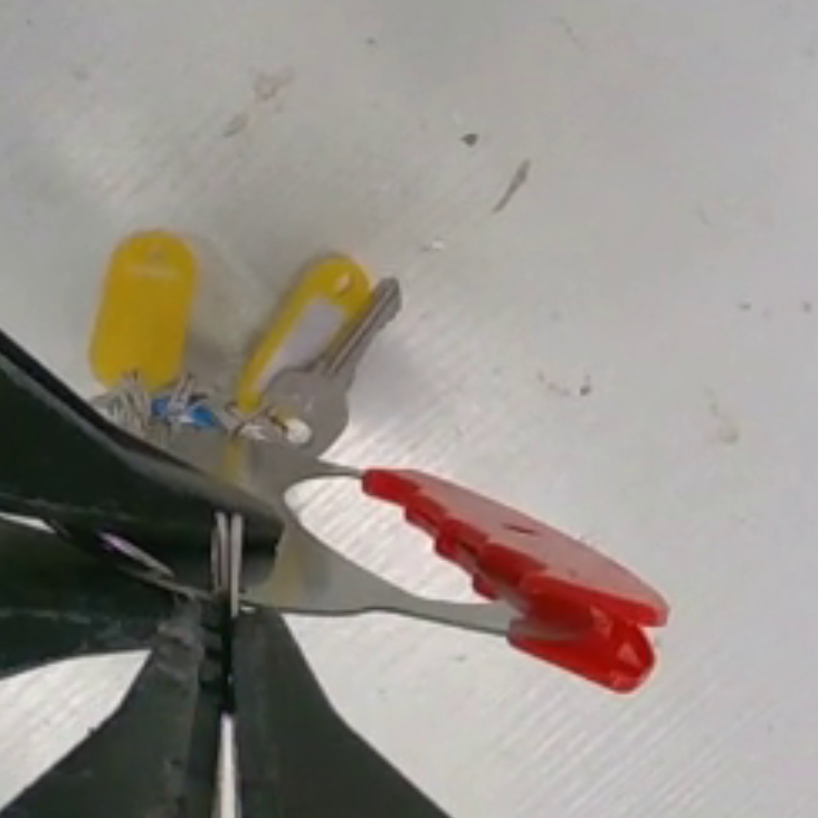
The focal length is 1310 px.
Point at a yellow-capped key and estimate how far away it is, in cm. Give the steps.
Pixel: (152, 273)
Endpoints: (134, 374), (156, 231)
Span in the image = sqrt((156 - 134)**2 + (374 - 231)**2) = 145 px
Physical span ~ 3.7 cm
Distance from the camera = focal length * physical span / span in the image = 1310 * 3.7 / 145 = 33.4 cm
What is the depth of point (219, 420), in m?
0.32
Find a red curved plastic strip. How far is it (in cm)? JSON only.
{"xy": [585, 608], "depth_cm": 19.1}
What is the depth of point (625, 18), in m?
0.33
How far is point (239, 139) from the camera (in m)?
0.33
